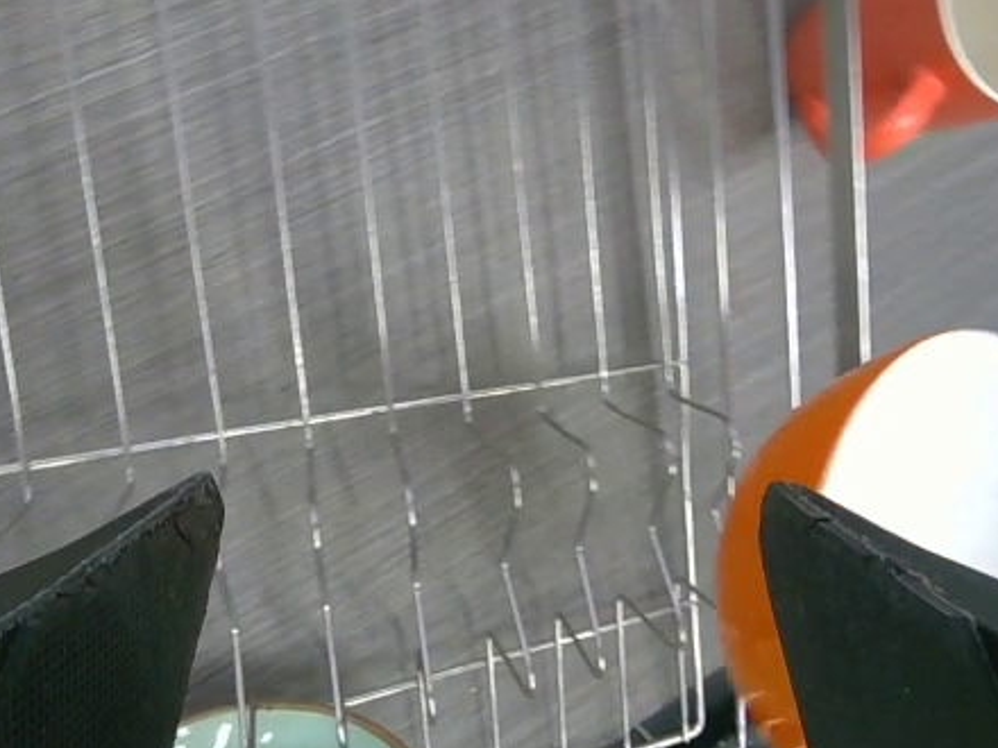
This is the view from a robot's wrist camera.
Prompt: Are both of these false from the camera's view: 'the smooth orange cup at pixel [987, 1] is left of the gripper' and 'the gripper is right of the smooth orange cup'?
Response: Yes

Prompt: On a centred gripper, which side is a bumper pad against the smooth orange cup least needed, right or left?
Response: Left

